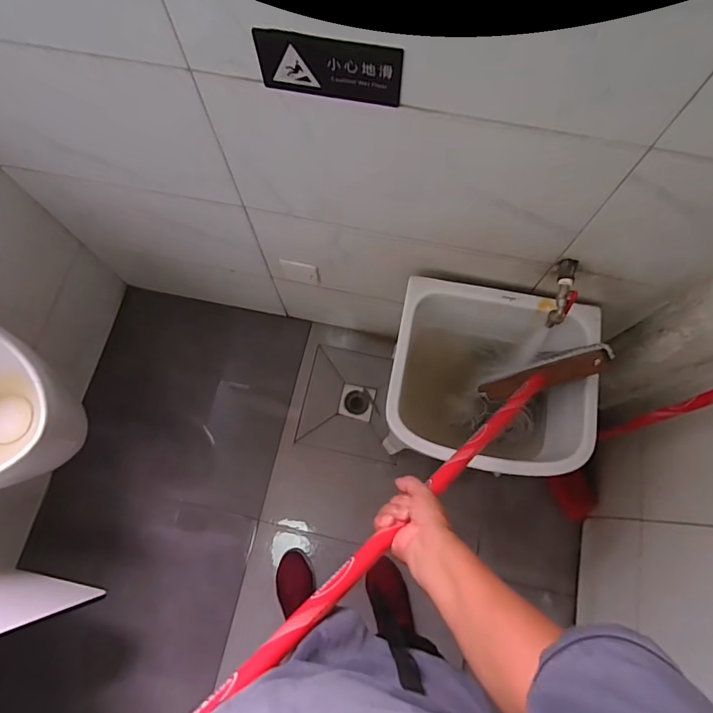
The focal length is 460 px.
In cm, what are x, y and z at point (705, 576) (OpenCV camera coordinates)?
(56.9, 35.9, 75.6)

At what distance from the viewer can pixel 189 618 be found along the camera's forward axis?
112.2 centimetres

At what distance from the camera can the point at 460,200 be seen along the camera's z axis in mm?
746

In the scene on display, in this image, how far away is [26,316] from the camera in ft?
3.503

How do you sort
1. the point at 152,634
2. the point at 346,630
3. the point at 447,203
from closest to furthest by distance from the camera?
the point at 346,630 < the point at 447,203 < the point at 152,634

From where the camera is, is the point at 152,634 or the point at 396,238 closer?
the point at 396,238

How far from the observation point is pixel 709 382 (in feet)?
2.727

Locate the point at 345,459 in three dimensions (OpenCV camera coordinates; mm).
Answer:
(-30, 285, 1284)

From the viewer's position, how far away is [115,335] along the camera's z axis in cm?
135.5

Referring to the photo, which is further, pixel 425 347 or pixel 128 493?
pixel 128 493

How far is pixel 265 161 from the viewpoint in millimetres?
755

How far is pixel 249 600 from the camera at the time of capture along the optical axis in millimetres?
1145

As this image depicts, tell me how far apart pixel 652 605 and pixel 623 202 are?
737 mm

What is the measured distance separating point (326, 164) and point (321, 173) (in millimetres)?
20

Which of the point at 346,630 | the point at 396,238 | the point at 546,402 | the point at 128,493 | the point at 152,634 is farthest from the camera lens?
the point at 128,493

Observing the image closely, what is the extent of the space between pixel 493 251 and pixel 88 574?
1193 millimetres

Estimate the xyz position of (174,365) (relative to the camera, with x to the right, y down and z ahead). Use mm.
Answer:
(-528, 26, 1343)

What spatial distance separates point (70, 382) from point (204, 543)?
1.823 ft

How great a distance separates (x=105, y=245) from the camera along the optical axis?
3.927 feet

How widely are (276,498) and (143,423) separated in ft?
1.413

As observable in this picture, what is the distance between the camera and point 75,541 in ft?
3.796

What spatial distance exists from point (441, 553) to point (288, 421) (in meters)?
0.846

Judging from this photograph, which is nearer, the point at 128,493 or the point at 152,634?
the point at 152,634
